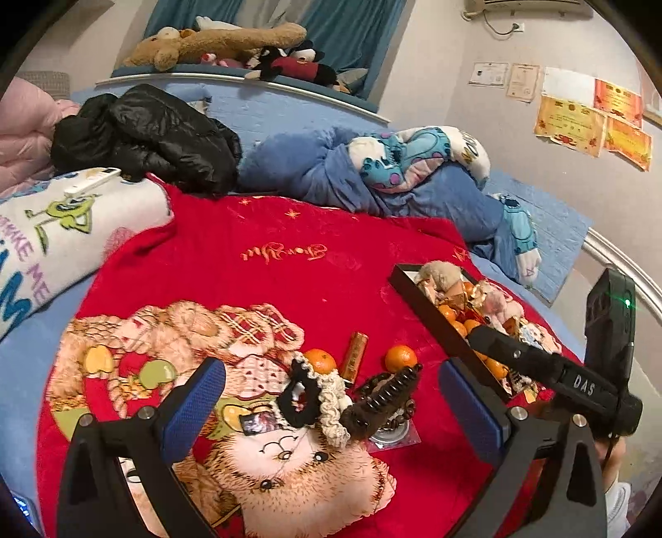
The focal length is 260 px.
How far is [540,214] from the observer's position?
31.05 inches

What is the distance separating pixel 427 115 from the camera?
1192mm

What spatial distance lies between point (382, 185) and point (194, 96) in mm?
915

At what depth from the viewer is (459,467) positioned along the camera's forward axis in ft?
0.60

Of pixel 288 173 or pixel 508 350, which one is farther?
pixel 288 173

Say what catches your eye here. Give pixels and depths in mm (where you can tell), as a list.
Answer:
- red blanket (289,289): 371 mm
- bead bracelet (403,407)
- gold tube (355,356): 283 mm

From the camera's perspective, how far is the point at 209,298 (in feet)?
0.98

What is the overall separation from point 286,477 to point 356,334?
191 millimetres

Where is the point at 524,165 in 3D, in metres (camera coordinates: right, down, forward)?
(0.897, -0.556, 0.835)

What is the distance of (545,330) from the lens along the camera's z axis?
459 millimetres

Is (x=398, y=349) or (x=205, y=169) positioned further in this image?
(x=205, y=169)

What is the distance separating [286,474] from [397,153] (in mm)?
921

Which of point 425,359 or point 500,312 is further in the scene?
point 500,312

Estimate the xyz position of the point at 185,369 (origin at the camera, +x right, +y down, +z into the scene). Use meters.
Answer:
(-0.139, 0.080, 0.204)

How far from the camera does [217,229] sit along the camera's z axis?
46.4 centimetres

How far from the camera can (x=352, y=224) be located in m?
0.65

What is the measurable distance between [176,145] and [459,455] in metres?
0.80

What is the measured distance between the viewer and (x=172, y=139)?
478 mm
